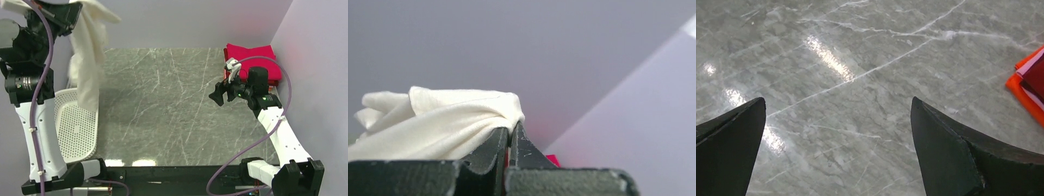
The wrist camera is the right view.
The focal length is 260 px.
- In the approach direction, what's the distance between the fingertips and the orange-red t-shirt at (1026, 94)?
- 100 mm
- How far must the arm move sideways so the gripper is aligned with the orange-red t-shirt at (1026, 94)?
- 223 mm to the right
